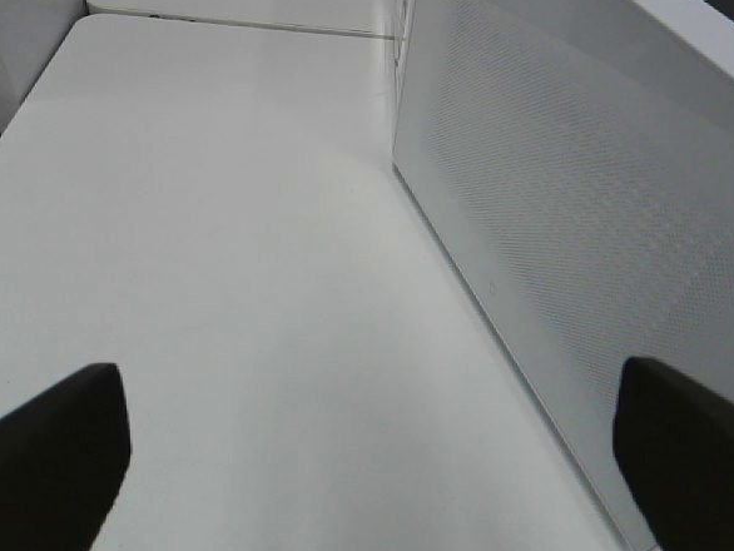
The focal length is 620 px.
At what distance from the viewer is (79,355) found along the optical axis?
16.11 inches

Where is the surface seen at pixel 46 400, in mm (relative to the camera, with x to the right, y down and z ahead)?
(-51, 20, 101)

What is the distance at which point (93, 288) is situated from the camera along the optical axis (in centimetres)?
44.4

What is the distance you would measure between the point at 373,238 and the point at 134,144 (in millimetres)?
231

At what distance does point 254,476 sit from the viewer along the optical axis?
1.208 feet

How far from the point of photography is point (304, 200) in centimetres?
51.6

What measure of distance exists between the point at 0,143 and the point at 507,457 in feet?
1.58

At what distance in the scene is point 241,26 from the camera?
26.71 inches

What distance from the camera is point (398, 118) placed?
1.673 ft

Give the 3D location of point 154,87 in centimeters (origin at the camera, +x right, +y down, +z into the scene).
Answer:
(-20.6, -18.3, 59.8)

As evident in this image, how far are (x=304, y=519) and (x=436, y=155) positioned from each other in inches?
10.42

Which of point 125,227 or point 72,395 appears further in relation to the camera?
point 125,227

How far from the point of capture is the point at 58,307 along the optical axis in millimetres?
432

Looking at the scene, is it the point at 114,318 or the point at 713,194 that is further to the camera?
the point at 114,318

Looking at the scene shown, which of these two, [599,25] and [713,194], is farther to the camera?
[599,25]

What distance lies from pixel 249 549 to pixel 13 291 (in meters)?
0.25

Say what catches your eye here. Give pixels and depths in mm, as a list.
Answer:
- microwave door (566, 223): 334 mm

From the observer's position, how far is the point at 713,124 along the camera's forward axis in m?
0.23
